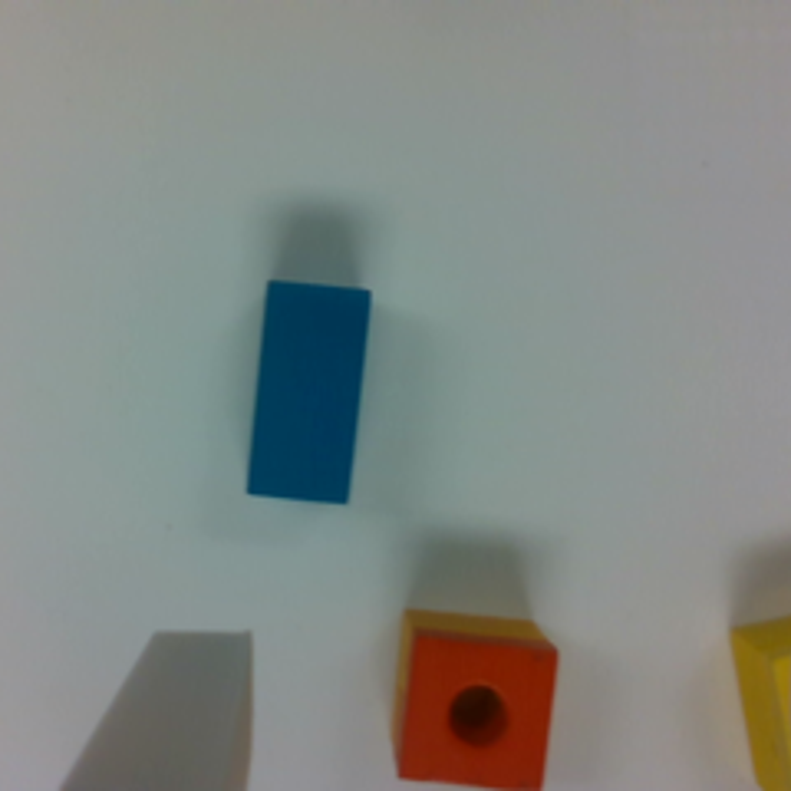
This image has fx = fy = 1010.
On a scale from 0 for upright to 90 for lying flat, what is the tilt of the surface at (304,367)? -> Around 89 degrees
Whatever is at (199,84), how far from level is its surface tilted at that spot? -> Around 0 degrees
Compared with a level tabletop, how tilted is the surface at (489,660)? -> Around 1 degree
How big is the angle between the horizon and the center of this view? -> Around 84 degrees
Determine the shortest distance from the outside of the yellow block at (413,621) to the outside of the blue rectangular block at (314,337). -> Around 4.2 cm
